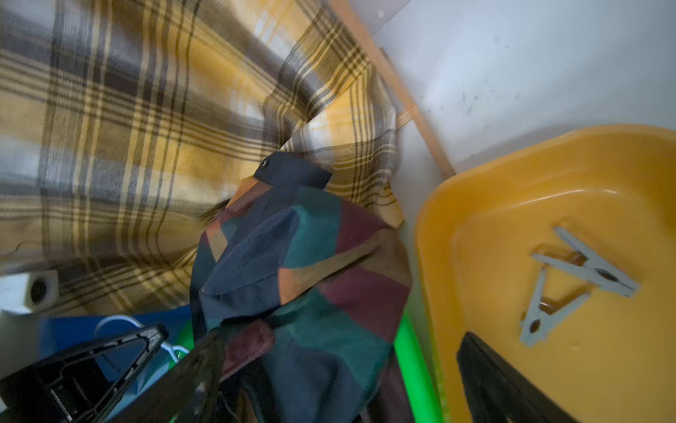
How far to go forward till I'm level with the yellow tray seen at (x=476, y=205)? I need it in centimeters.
14.0

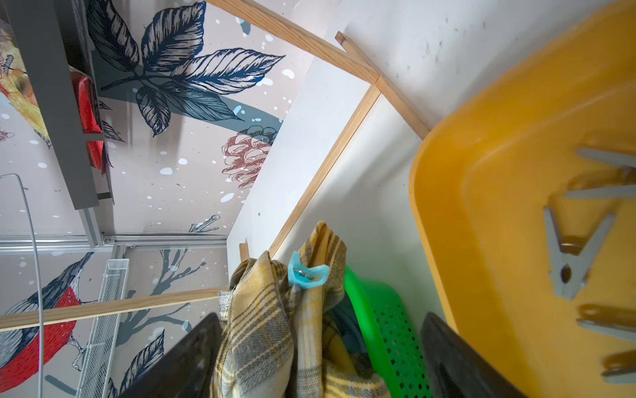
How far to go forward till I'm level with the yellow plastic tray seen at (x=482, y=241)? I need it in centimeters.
9.1

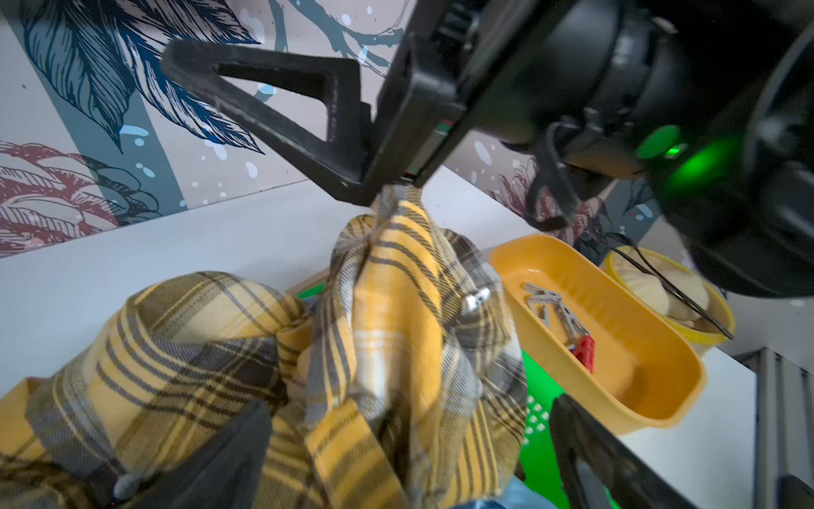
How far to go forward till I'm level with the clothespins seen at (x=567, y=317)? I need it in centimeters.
25.4

